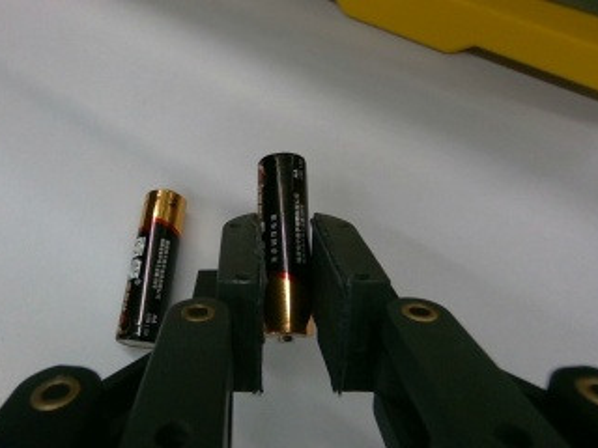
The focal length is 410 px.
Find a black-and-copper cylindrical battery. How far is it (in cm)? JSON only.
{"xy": [154, 256], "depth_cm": 12.4}
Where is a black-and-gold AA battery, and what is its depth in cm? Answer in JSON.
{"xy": [281, 167], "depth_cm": 10.4}
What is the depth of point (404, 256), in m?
0.132
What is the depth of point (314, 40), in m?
0.177
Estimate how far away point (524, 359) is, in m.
0.117
